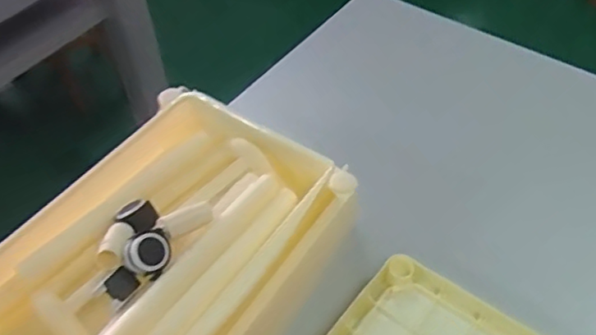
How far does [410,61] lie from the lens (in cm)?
102.4

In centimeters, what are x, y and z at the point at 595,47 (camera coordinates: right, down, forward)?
(124.7, -50.4, 242.3)

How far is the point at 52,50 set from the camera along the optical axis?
64.26 inches

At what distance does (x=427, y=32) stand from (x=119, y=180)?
58.1 cm

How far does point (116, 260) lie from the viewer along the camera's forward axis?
24.56 inches

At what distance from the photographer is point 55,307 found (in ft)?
2.028

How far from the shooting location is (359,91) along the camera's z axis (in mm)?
1050

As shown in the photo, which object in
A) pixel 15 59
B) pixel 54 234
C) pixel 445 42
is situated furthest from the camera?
pixel 15 59

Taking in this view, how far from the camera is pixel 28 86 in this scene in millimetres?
1893

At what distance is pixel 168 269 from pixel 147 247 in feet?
0.116

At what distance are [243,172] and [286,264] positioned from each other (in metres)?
0.139

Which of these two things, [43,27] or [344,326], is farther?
[43,27]

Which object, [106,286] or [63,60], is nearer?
[106,286]

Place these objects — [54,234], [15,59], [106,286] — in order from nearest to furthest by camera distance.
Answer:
[106,286]
[54,234]
[15,59]

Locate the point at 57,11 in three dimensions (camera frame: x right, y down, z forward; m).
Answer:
(-0.690, -0.447, 1.661)

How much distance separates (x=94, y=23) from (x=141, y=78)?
13.28 inches

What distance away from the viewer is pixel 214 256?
0.644m

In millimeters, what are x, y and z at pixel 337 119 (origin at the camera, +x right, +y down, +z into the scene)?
(73, -88, 1061)

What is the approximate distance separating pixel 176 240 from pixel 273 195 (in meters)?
0.133

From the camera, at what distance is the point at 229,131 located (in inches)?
31.36

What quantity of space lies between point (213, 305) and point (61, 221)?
223 millimetres

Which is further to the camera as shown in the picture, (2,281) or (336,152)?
(336,152)

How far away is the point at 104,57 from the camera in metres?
1.877
